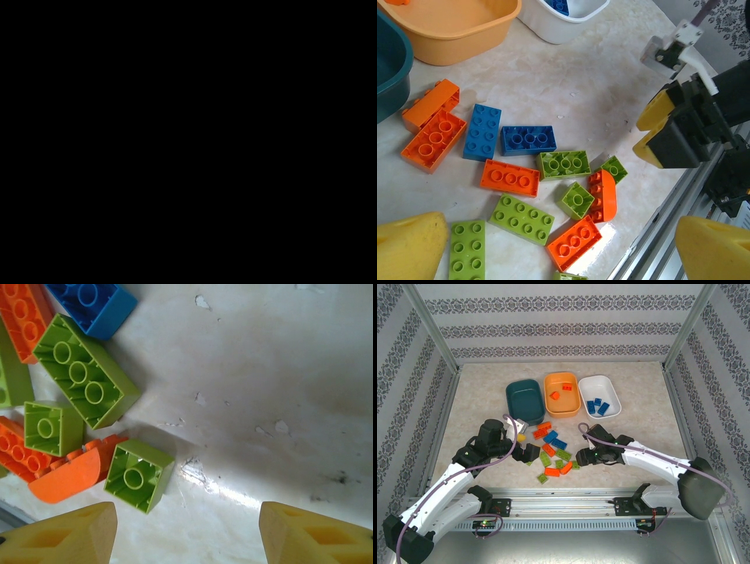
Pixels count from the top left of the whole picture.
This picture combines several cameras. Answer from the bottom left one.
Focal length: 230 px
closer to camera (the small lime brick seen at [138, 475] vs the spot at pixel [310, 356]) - the spot at pixel [310, 356]
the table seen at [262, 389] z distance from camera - 125mm
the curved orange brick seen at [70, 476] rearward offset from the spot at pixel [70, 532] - 67mm
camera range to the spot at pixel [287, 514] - 78mm
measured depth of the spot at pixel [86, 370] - 131mm
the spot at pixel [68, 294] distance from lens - 132mm
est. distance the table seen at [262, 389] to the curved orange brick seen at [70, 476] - 120mm
